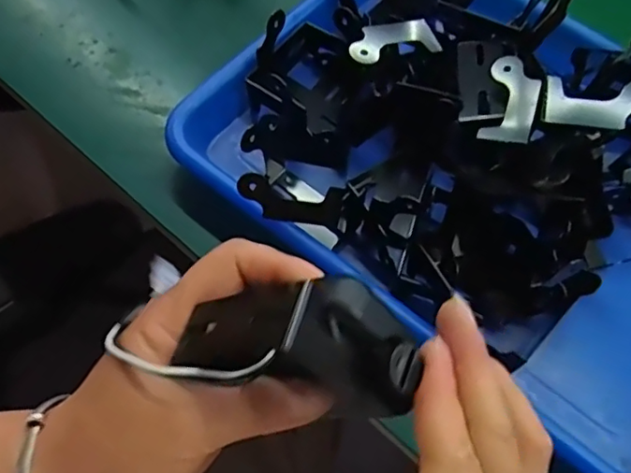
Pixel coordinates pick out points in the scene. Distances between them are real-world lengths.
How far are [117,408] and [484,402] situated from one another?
5.01 inches

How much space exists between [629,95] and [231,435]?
0.809 feet

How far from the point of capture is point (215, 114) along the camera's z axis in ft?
1.110

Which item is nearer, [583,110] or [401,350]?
[401,350]

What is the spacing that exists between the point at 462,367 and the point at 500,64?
0.596 ft

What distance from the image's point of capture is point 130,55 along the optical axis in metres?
0.375

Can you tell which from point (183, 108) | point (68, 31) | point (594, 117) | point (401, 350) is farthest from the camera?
point (68, 31)

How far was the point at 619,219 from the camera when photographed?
0.341 meters

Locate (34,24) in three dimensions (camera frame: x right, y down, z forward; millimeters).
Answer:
(-189, -143, 385)

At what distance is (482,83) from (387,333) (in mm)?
182

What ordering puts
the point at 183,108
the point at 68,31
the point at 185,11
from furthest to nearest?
the point at 185,11
the point at 68,31
the point at 183,108

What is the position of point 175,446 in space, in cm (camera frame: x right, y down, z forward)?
(-4.9, 7.3, 19.9)

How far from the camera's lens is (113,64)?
370 mm

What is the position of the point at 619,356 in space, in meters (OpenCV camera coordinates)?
(0.166, 0.066, 0.312)

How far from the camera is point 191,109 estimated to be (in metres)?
0.328

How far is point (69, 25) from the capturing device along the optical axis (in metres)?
0.383

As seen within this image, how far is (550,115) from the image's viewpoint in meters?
0.286

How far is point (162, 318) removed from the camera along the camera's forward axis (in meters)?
0.216

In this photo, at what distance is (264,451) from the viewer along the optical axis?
19.03 inches

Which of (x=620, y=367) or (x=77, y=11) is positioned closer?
(x=620, y=367)

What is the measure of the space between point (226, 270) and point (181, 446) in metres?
0.065

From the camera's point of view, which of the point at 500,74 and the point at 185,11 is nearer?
the point at 500,74
